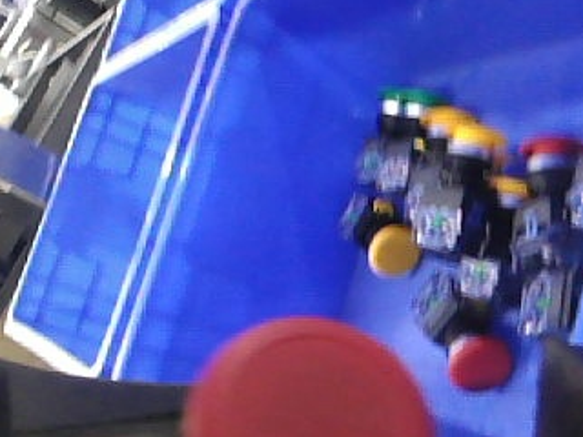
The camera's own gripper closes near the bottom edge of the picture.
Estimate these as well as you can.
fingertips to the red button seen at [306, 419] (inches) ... 1
